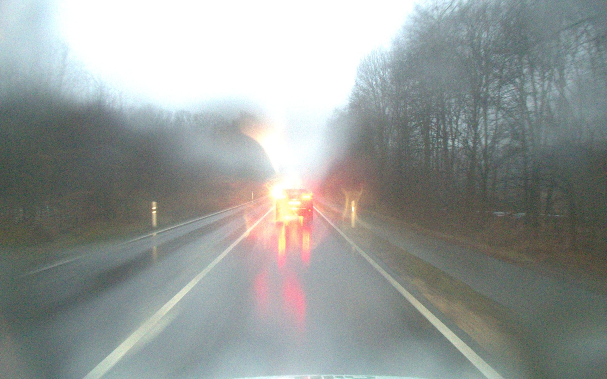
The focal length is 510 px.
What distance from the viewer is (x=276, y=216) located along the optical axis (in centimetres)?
2267

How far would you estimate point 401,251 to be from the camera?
42.5 feet

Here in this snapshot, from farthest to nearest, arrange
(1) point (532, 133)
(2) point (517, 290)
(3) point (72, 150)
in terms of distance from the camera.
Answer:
(3) point (72, 150), (1) point (532, 133), (2) point (517, 290)

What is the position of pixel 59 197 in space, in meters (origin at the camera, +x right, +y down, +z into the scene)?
(-15.21, 0.67, 31.24)

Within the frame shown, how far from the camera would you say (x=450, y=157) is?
3258 cm

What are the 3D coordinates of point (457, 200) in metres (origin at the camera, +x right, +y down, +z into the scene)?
(9.68, 0.87, 33.08)

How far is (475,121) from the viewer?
33.1 meters

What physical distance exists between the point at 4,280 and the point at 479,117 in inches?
1169

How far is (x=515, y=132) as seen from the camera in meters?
22.5

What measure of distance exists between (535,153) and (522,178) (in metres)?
1.54

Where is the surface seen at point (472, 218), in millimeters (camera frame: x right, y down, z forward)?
(10781, 1986, 33460)

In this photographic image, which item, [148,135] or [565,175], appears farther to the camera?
[148,135]

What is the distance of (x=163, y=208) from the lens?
68.7ft

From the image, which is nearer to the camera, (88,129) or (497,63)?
(497,63)

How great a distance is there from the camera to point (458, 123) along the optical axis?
1235 inches

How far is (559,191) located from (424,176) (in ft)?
89.8

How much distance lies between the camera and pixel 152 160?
4159 centimetres

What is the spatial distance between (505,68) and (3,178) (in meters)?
22.0

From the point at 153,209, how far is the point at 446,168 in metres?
19.3

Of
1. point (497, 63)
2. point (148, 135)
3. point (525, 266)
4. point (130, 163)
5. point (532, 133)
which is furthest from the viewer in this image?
point (148, 135)

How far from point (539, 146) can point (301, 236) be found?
10.7 meters

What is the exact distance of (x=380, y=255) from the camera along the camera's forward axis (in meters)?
12.3

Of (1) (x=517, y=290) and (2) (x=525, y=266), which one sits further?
(2) (x=525, y=266)
